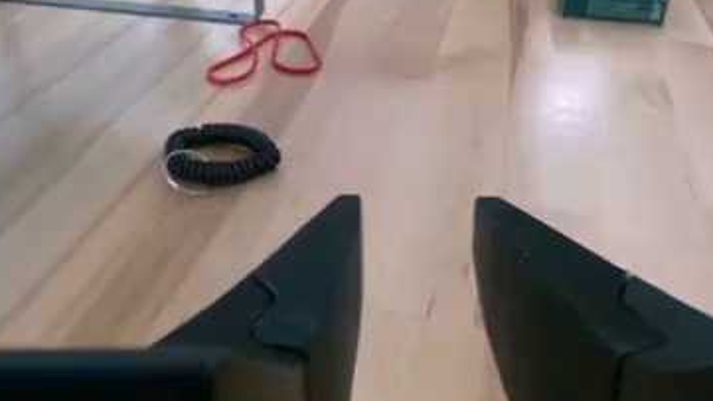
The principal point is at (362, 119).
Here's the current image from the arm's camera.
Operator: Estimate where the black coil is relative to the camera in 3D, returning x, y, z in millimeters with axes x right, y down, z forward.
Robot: [-76, 24, 288]
